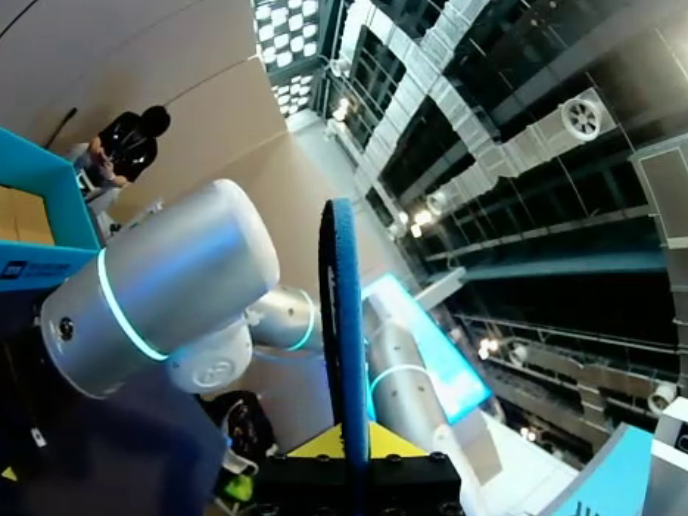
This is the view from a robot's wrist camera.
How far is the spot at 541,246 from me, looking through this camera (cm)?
The estimated depth of the spot at 541,246 from the camera is 550.9 cm.

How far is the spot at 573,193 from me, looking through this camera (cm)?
The estimated depth of the spot at 573,193 from the camera is 423.5 cm.

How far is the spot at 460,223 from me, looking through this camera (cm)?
The estimated depth of the spot at 460,223 from the camera is 755.2 cm.

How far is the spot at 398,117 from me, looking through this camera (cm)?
The estimated depth of the spot at 398,117 from the camera is 618.8 cm.

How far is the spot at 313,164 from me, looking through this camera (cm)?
The estimated depth of the spot at 313,164 from the camera is 257.9 cm.

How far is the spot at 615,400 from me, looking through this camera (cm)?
The estimated depth of the spot at 615,400 from the camera is 423.1 cm.

